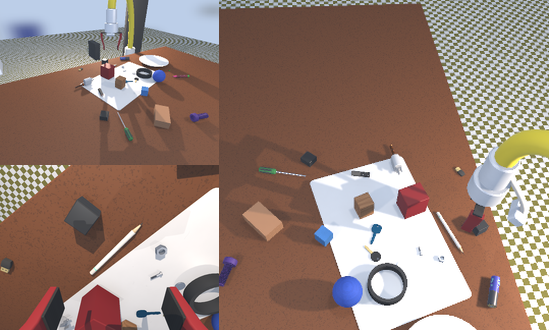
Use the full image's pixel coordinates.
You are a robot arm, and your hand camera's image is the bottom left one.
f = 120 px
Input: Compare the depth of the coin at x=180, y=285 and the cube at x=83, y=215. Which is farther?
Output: The coin.
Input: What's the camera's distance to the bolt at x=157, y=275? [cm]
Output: Around 22.4 cm.
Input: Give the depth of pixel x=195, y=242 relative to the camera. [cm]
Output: Around 19.5 cm.
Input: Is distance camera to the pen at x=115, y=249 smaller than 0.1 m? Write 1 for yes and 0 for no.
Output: 0
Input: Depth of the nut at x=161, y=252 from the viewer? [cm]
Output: Around 20.0 cm.
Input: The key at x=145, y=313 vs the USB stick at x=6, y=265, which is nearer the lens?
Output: The USB stick.
